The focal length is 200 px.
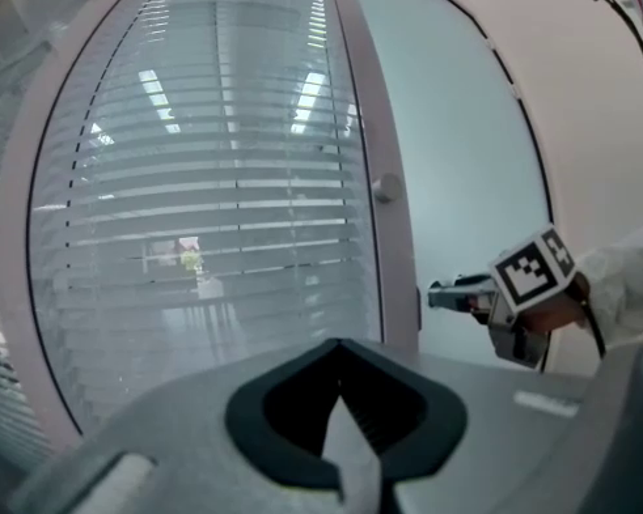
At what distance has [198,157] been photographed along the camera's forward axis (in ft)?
0.501

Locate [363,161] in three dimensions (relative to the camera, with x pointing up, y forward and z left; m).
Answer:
(0.105, 0.198, -0.046)

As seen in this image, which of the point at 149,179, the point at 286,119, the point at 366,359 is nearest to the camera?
the point at 366,359

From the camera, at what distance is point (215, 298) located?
16.1 centimetres

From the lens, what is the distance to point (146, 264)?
5.51 inches

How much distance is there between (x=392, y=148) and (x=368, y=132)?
33 mm

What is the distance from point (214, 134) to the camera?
0.156 m

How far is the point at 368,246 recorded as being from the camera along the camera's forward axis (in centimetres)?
20.3

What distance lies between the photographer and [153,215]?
5.59 inches

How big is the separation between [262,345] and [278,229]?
0.365 feet

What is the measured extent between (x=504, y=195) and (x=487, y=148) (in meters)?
0.123

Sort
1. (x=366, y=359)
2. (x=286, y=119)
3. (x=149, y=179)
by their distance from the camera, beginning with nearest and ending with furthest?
1. (x=366, y=359)
2. (x=149, y=179)
3. (x=286, y=119)

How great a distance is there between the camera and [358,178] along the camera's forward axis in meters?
0.200

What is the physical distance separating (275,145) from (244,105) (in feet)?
0.192

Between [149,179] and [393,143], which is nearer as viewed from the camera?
[149,179]

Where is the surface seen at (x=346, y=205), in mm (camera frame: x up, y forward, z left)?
(53, 198, -26)

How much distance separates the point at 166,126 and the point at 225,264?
5.91 inches

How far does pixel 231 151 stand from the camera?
0.163 meters

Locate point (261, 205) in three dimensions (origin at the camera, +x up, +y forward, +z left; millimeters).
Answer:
(47, 173, 56)

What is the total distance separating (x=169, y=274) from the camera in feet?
0.485

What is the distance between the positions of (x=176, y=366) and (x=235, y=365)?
0.191 feet

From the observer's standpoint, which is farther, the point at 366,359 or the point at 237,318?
the point at 237,318

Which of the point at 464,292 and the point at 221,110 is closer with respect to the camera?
the point at 221,110
